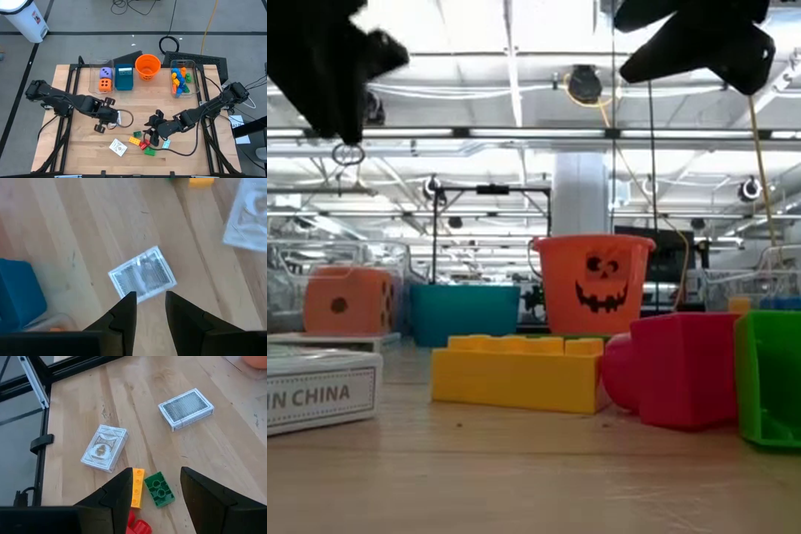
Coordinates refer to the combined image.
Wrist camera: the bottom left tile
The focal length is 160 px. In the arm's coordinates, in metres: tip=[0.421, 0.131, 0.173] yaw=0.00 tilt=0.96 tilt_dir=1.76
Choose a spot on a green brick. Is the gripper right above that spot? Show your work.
Green brick: at (158, 488)
Spot straight below the gripper: (176, 514)
Offset right in the image ≈ -0.020 m
Offset up in the image ≈ 0.037 m
Image right, in the arm's axes = (cos(yaw), sin(yaw)) = (cos(0.00), sin(0.00)) = (1.000, 0.000)
Image up, in the arm's axes = (-sin(yaw), cos(yaw)) = (0.000, 1.000)
Move = offset right · image right + offset up · image up = -0.020 · (1.000, 0.000) + 0.037 · (0.000, 1.000) = (-0.020, 0.037) m
Goal = tip + move = (0.421, 0.131) + (-0.020, 0.037) = (0.401, 0.168) m
Length of the move = √((-0.020)² + 0.037²) = 0.042 m
Lined up (within 0.02 m)? 0.042 ≥ 0.02, so no
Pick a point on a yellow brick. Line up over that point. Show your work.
Yellow brick: at (138, 486)
Spot straight below the gripper: (176, 514)
Offset right in the image ≈ -0.053 m
Offset up in the image ≈ 0.042 m
Image right, in the arm's axes = (cos(yaw), sin(yaw)) = (cos(0.00), sin(0.00)) = (1.000, 0.000)
Image up, in the arm's axes = (-sin(yaw), cos(yaw)) = (0.000, 1.000)
Move = offset right · image right + offset up · image up = -0.053 · (1.000, 0.000) + 0.042 · (0.000, 1.000) = (-0.053, 0.042) m
Goal = tip + move = (0.421, 0.131) + (-0.053, 0.042) = (0.368, 0.173) m
Length of the move = √((-0.053)² + 0.042²) = 0.068 m
Lined up before moving (within 0.02 m)? 0.068 ≥ 0.02, so no
